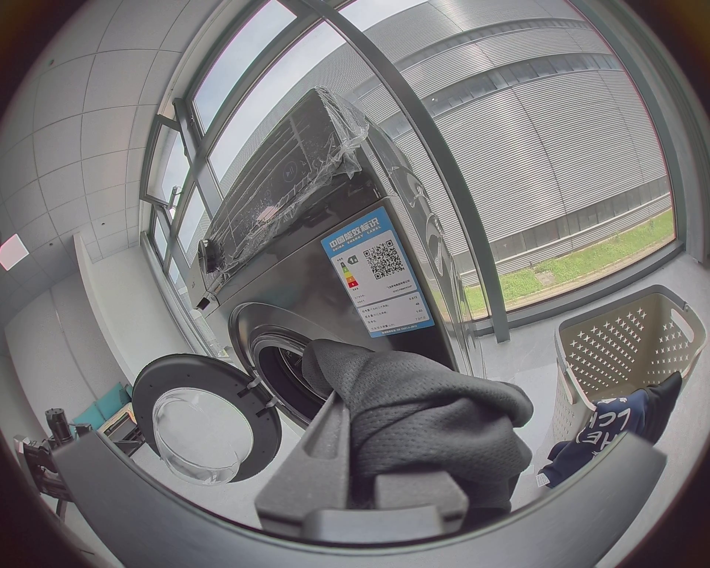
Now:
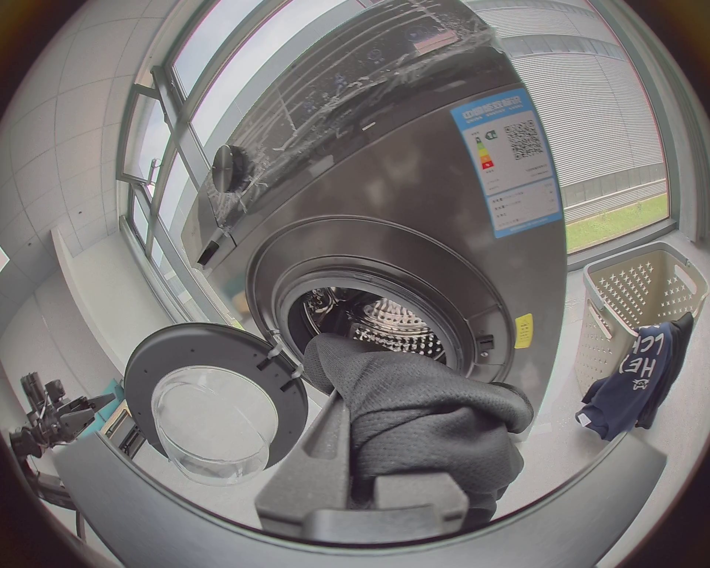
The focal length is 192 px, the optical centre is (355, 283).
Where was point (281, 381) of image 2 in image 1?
[257, 408]
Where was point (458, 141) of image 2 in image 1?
[330, 265]
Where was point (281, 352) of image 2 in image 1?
[259, 384]
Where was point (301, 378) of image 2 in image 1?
[275, 407]
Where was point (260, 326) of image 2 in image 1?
[242, 362]
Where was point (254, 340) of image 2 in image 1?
[237, 373]
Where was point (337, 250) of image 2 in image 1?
[279, 324]
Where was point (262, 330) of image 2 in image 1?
[244, 364]
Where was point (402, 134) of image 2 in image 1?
[294, 259]
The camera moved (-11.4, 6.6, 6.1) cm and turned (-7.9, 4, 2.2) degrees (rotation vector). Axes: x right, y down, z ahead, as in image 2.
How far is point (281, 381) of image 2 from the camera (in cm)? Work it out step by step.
Same point in image 1: (257, 408)
Lens distortion: too large to triangulate
Estimated depth: about 37.7 cm
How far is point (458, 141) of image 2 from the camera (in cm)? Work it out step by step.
Same point in image 1: (330, 265)
Lens distortion: too large to triangulate
Estimated depth: about 11.2 cm
